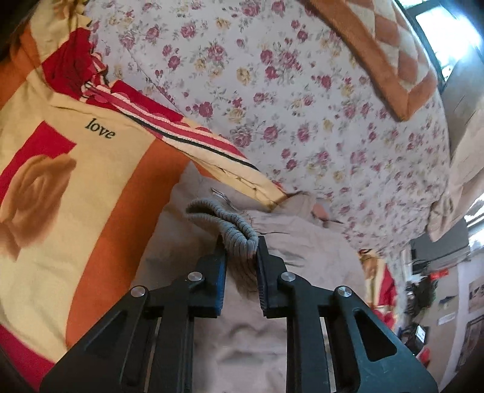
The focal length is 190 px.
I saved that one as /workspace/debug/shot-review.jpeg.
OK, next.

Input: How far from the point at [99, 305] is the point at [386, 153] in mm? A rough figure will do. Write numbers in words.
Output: five hundred seventy-five millimetres
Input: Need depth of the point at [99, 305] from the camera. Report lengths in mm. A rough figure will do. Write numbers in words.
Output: one hundred ten millimetres
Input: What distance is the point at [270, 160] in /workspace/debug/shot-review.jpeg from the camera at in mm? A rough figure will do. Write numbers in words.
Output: three hundred eighteen millimetres
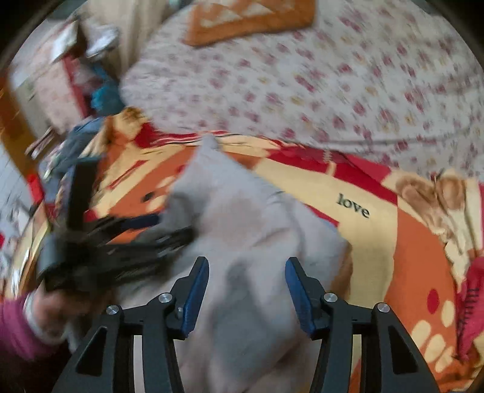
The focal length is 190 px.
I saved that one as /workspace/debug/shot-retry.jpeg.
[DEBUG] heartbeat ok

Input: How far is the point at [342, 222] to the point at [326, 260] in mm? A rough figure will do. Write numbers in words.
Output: one hundred twenty-five millimetres
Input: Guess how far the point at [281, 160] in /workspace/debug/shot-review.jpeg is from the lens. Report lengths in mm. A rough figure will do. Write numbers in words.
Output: three hundred eighteen millimetres
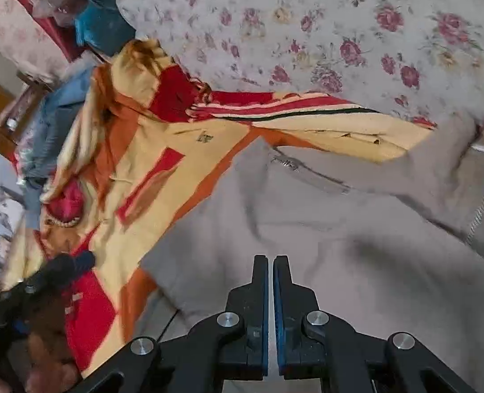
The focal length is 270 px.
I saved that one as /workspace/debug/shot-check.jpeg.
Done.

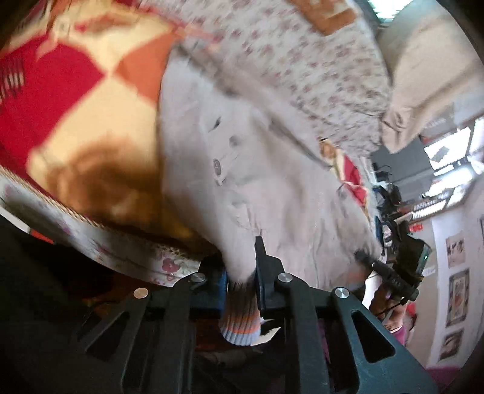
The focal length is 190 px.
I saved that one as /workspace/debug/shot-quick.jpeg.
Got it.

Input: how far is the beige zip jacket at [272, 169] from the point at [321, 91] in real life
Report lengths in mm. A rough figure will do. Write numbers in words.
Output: five hundred forty-five millimetres
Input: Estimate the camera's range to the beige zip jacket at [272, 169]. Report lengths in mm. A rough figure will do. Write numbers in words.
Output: two hundred forty-nine millimetres
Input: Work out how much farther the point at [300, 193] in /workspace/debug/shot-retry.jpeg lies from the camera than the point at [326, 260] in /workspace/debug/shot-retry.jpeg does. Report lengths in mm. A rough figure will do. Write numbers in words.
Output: one hundred fifty-five millimetres
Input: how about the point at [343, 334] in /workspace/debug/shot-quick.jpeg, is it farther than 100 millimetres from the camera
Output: no
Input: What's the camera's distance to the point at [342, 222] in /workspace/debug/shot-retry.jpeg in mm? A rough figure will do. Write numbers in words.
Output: two hundred thirty-one millimetres
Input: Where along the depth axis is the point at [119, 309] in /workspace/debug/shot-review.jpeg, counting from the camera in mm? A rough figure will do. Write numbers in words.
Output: fifty-three millimetres
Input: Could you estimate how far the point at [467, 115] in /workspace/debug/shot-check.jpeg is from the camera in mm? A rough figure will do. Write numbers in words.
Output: one hundred sixty-five millimetres
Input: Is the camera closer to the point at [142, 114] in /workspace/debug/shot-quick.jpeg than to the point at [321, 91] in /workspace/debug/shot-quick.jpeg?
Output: yes
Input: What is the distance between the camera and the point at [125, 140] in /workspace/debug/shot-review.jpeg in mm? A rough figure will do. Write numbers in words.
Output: two hundred millimetres
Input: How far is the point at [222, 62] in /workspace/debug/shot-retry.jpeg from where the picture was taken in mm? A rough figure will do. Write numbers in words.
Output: four hundred two millimetres
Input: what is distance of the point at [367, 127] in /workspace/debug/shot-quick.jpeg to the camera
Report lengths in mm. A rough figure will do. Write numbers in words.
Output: seven hundred twenty-five millimetres
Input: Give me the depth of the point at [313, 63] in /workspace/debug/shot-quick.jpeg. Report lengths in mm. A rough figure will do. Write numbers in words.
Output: four hundred ninety-five millimetres
